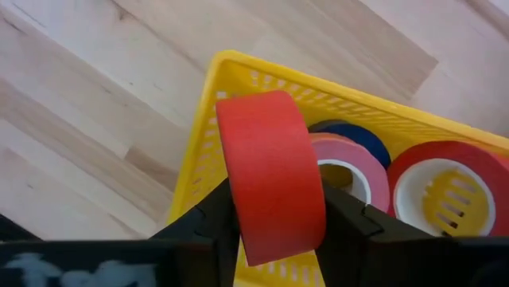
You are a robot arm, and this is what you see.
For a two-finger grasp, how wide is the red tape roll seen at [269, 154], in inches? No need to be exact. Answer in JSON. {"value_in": 1}
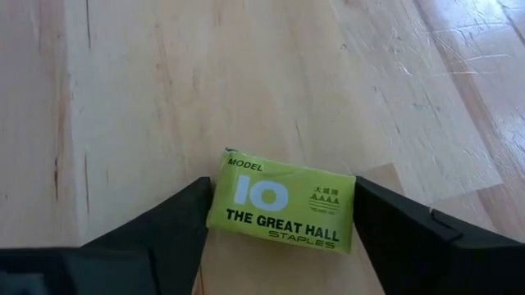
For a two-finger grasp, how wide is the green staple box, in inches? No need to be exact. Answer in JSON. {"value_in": 1}
